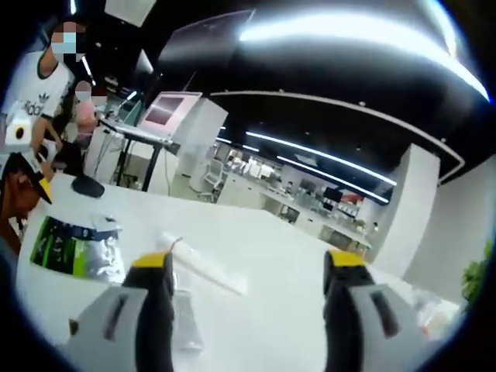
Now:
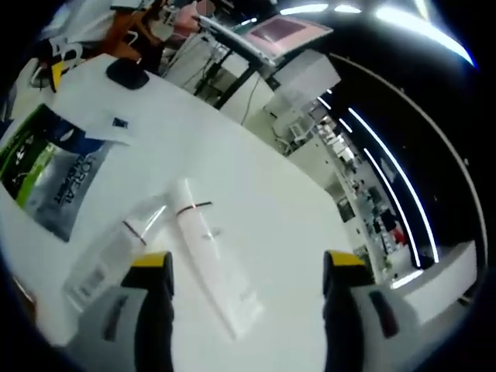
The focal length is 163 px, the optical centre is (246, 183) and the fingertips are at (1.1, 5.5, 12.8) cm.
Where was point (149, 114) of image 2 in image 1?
[120, 210]
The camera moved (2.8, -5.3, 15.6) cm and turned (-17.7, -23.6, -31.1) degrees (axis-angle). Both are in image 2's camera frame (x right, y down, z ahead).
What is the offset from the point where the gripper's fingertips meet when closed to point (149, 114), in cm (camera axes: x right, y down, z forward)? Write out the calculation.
Same point in image 1: (120, 210)
Lens distortion: too large to triangulate
Depth: about 20.3 cm
Right of the camera: about -15.0 cm
Down from the camera: about -10.8 cm
From the fingertips = (right, down, depth) - fingertips = (-15.0, -10.8, 20.3) - (1.1, 5.5, 12.8) = (-16.1, -16.3, 7.5) cm
Is that point where the fingertips would close? no
